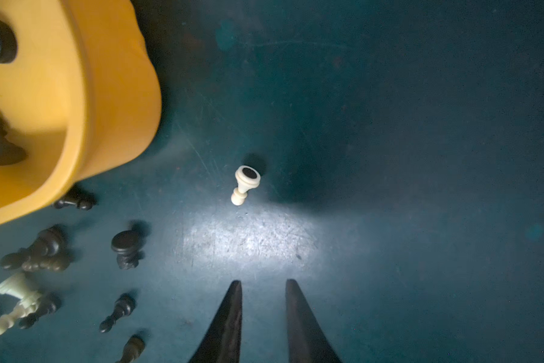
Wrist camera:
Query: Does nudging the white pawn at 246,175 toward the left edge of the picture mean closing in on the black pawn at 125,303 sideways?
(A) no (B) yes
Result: (B) yes
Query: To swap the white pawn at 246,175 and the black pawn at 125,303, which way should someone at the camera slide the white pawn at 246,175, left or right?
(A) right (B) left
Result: (B) left
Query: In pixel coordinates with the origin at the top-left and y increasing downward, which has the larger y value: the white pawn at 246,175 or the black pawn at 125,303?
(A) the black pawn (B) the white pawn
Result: (A) the black pawn
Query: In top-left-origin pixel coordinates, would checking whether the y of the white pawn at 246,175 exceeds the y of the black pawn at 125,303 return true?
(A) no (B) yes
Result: (A) no
